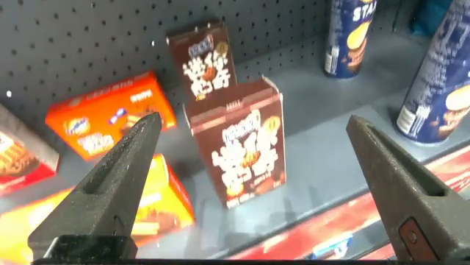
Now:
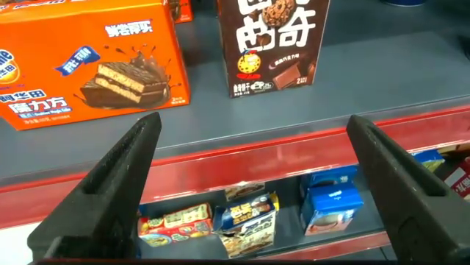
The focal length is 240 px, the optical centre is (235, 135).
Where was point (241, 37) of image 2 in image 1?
[226, 179]
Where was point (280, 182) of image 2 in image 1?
hidden
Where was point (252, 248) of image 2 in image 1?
out of view
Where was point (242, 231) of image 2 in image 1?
out of view
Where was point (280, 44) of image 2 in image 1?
[256, 174]
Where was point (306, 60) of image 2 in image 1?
[277, 173]
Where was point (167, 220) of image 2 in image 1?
out of view
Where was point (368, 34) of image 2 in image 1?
[320, 117]
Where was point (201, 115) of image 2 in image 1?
[206, 231]
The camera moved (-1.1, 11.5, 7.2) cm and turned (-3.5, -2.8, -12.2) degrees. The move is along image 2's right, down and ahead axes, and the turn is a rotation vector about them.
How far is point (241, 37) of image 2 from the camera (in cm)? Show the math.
Same point in image 1: (226, 179)
Lens distortion: small
With the camera's turn undone = (226, 179) rotated by (3.5, 2.8, 12.2) degrees = (230, 162)
Shift in y = 162 - 37 = 125 px
Pixels from centre = 162 - 135 = 27 px
Depth = (focal length · move down - pixels from centre · move ahead) / shift = (240 · 11.5 - 27 · 7.2) / 125 = (2760 - 194.4) / 125 = 2565.6 / 125 = 20.5 cm
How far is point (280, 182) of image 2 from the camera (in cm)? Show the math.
Same point in image 1: hidden, so can't triangulate
Depth ≈ 64.3 cm
